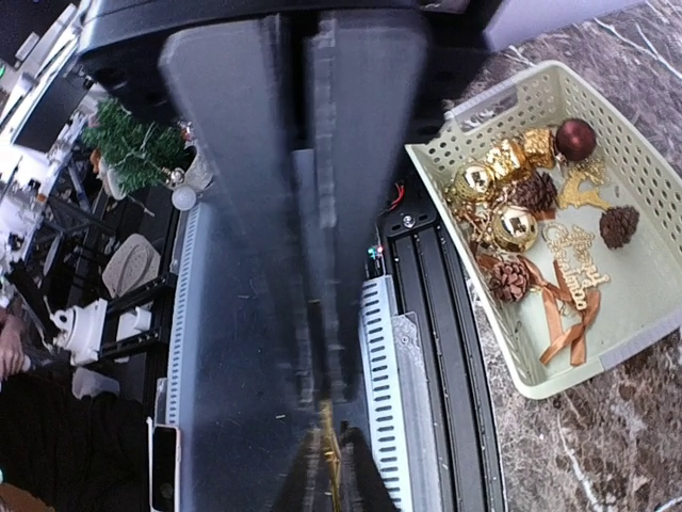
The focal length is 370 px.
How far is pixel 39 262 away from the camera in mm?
2306

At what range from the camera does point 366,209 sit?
64 mm

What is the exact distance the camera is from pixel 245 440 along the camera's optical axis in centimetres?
43.4

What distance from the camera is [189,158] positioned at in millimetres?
695

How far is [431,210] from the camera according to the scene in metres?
0.41

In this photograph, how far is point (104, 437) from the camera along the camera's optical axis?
632mm

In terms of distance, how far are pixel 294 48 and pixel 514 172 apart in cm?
34.9

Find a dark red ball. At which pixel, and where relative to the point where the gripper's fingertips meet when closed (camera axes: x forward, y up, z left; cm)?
(574, 140), offset (21.8, 17.4, -25.5)

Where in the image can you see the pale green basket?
(533, 386)

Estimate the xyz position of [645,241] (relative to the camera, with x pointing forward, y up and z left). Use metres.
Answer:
(0.269, 0.015, -0.311)

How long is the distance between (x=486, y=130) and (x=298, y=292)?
386 mm

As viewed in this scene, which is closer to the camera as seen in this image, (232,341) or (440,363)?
(440,363)

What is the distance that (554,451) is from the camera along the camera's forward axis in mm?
249

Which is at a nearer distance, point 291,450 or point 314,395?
point 314,395

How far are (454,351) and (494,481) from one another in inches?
5.35

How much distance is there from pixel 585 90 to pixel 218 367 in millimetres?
590

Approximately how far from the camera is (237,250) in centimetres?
59.6

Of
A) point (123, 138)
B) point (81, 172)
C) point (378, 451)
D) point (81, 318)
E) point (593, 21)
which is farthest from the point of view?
point (81, 172)

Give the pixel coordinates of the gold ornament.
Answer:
[328, 437]

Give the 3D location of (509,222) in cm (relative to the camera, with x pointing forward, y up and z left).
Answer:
(32.1, 3.3, -17.1)
